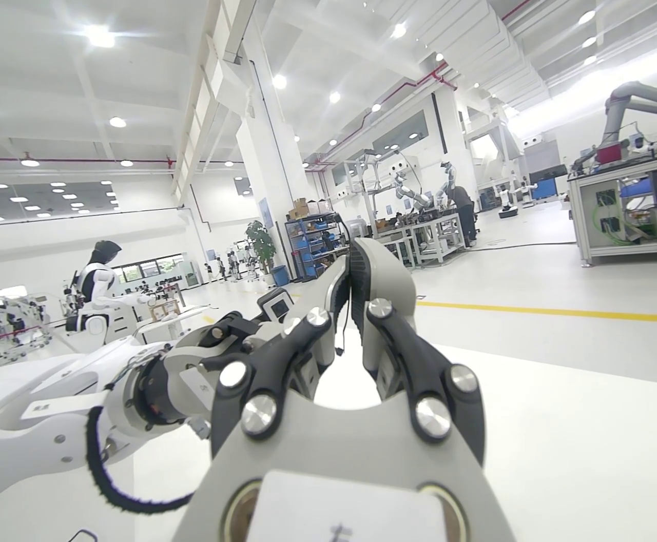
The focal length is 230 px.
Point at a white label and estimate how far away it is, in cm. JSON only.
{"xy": [297, 507], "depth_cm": 5.1}
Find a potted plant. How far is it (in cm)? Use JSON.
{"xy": [256, 232], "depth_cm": 488.9}
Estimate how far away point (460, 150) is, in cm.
633.0
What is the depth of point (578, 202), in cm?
233.6
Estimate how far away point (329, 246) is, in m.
4.934
